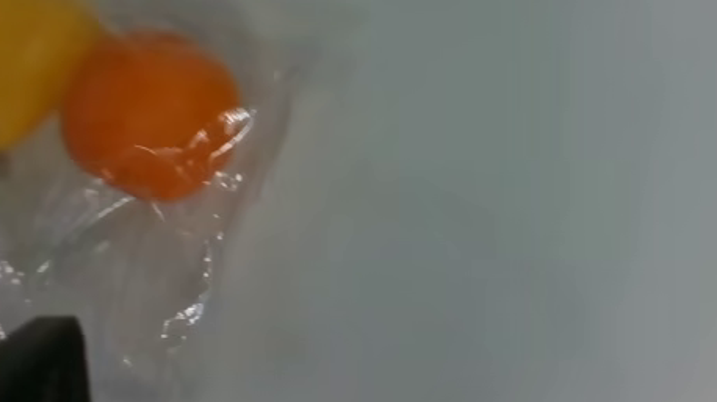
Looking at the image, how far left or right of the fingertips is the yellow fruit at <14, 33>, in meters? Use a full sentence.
The left/right displacement of the yellow fruit at <14, 33> relative to the tool tip is 0.173 meters to the left.
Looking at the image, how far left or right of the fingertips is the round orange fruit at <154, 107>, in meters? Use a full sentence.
The left/right displacement of the round orange fruit at <154, 107> relative to the tool tip is 0.110 meters to the left.
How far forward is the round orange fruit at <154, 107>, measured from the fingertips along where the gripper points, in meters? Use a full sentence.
Along where the gripper points, the separation between its tips and the round orange fruit at <154, 107> is 0.293 meters.
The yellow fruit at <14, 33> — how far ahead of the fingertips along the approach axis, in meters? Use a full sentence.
The gripper's remaining advance to be level with the yellow fruit at <14, 33> is 0.312 meters.
